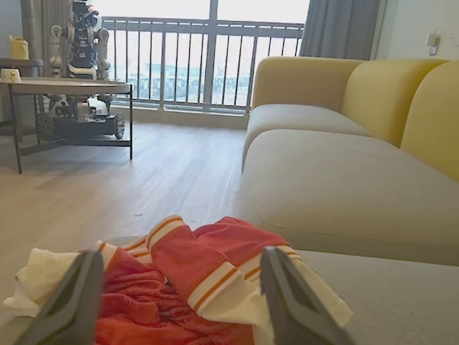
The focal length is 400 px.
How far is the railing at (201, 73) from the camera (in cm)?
372.3
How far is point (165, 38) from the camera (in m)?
3.90
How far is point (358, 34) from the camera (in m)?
3.35
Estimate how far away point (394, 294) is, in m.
0.42
